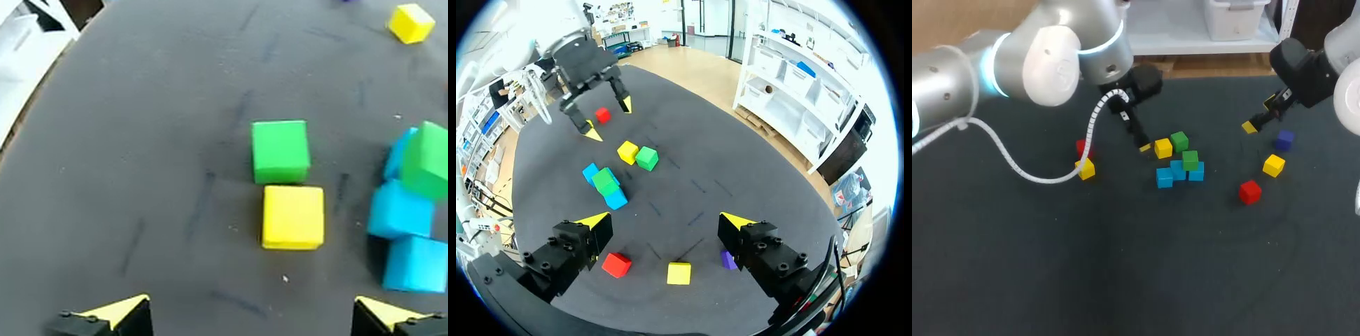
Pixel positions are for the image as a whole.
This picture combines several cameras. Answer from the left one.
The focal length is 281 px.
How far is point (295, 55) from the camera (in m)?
0.21
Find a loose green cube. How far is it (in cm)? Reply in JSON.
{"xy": [281, 150], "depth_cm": 15.5}
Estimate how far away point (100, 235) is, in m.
0.17
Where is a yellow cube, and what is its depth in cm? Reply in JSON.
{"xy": [292, 217], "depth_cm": 14.4}
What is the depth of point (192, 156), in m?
0.19
